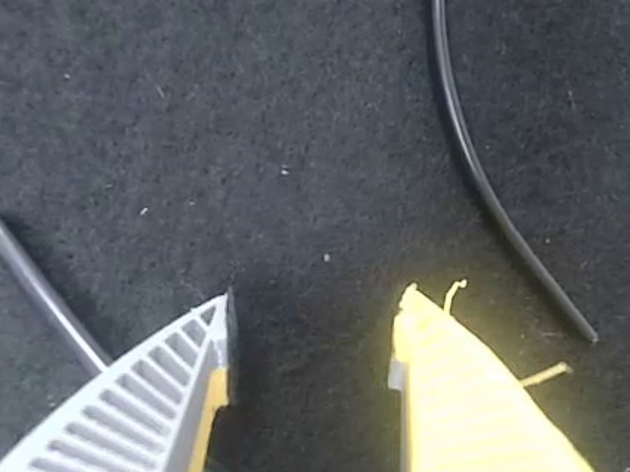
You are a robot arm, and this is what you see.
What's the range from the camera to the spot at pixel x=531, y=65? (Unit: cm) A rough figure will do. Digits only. 15
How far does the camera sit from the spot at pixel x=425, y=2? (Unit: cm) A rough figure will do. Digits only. 14
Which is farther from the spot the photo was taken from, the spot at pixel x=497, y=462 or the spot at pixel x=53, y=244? spot at pixel x=53, y=244
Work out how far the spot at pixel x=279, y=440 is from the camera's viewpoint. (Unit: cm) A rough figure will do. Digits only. 13
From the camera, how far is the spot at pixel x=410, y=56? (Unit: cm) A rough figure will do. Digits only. 14
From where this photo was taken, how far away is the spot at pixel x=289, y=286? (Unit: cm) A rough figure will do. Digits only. 14
